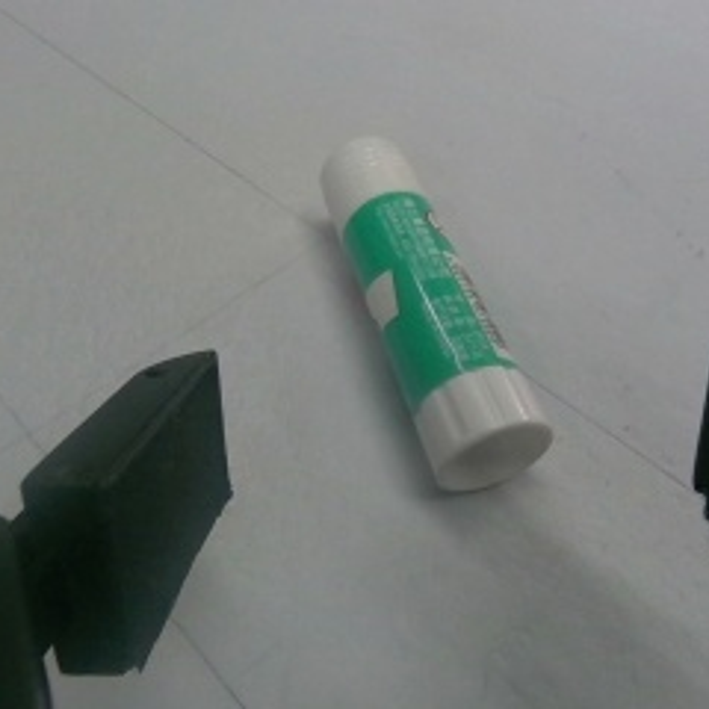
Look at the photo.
The span of the glue stick from edge to edge is 2.2 cm.
The span of the green label from edge to edge is 2.3 cm.
The glue stick near <485, 432> and the green label near <441, 335> sit about 2.4 cm from each other.
